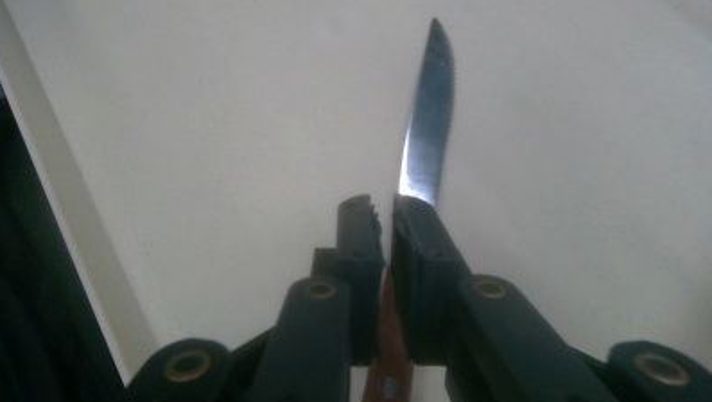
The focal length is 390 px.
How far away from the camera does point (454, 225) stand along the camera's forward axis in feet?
0.473

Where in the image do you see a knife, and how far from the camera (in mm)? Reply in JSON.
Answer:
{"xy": [427, 110], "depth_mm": 156}

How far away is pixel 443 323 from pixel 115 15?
0.203 metres

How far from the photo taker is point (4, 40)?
17.7 centimetres

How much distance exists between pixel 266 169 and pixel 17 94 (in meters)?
0.119

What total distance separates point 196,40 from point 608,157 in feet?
0.584

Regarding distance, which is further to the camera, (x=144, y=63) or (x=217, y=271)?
(x=144, y=63)

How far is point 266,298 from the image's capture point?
0.466 feet

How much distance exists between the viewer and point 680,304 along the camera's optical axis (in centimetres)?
13.2

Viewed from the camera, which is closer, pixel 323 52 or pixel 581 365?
pixel 581 365

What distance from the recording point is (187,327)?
5.57 inches

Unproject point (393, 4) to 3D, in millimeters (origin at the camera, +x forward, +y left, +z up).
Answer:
(172, -17, 87)

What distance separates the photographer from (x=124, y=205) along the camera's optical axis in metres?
0.156

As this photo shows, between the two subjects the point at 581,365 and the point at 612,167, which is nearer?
the point at 581,365

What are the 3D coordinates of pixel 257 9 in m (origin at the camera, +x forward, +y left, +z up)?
(0.176, 0.045, 0.088)

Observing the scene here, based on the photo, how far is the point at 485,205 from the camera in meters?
0.145

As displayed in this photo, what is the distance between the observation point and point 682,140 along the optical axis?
14.6cm

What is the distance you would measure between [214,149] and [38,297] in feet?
0.392
